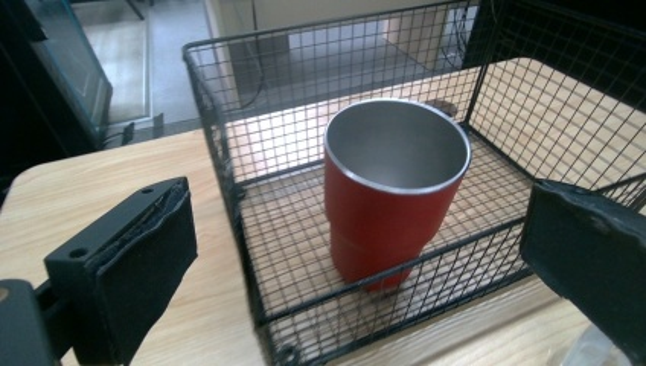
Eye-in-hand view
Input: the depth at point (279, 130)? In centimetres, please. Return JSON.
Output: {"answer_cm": 45.8}
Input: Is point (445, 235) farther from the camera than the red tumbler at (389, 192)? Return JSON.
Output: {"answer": true}
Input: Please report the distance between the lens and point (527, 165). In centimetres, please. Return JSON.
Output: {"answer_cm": 39.6}
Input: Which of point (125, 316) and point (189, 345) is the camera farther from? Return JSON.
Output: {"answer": "point (189, 345)"}
